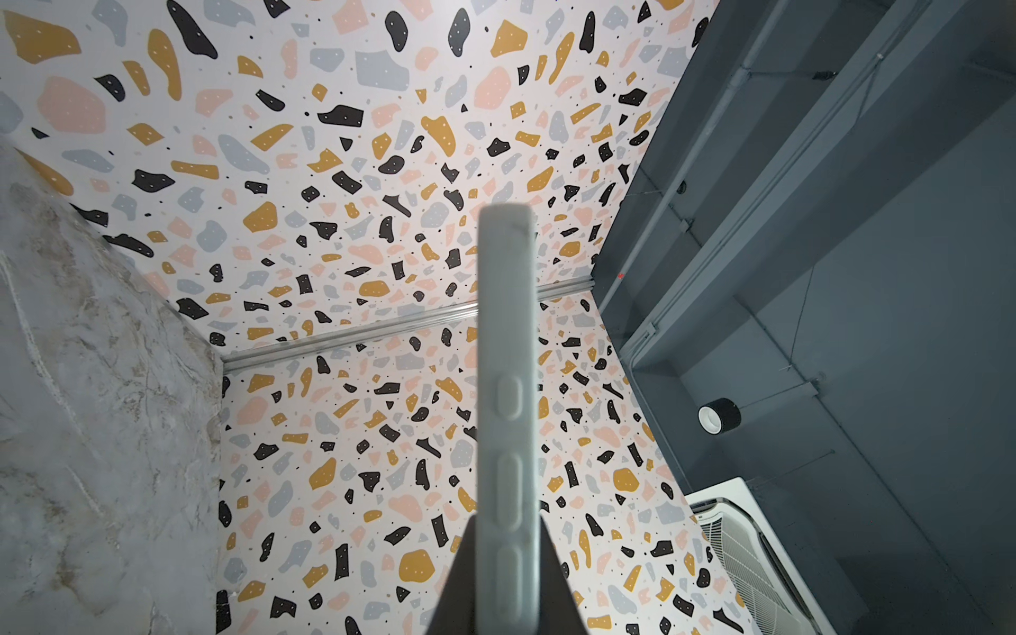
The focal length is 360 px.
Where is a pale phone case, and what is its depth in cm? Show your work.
Pixel: (506, 457)
Edges: (478, 419), (536, 419)
Size in the image = 536 − 478 = 58 px
Physical size ≈ 1.0 cm
Depth = focal length × physical size / size in the image = 360 × 1.0 / 58 = 6.2 cm
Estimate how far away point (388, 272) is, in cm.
75.7
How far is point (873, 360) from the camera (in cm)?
202.8
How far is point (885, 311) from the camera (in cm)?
195.4
